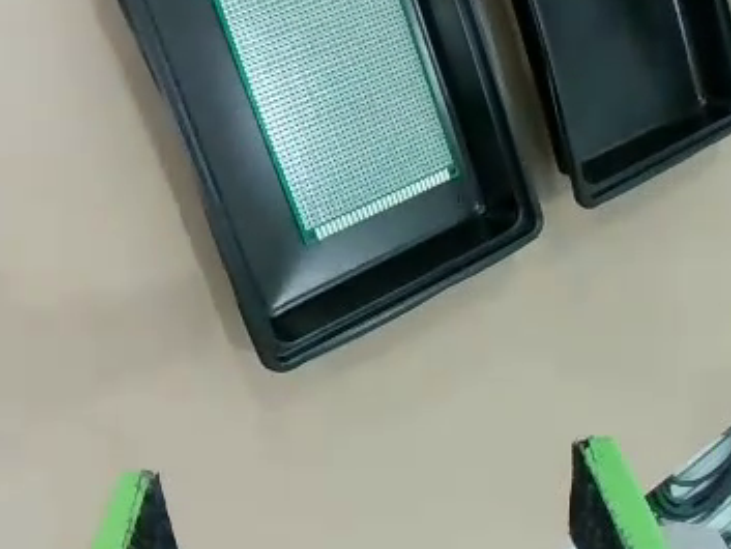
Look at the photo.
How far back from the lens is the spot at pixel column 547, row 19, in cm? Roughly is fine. 34 cm
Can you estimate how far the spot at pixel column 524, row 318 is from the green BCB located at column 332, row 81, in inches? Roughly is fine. 6 in
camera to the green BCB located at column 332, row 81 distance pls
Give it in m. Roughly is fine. 0.30 m
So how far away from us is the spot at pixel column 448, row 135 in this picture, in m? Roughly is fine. 0.33 m
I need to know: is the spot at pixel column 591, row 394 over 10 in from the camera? yes
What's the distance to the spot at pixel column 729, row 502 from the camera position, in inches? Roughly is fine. 28 in
